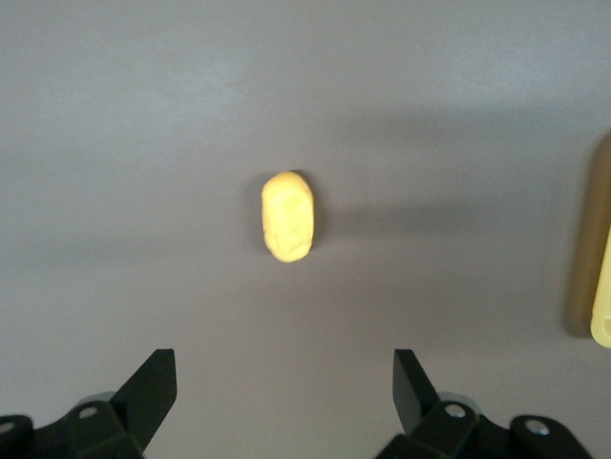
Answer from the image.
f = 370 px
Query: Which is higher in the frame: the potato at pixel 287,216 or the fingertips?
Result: the potato at pixel 287,216
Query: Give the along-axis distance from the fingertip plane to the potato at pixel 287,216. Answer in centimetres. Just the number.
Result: 20.0
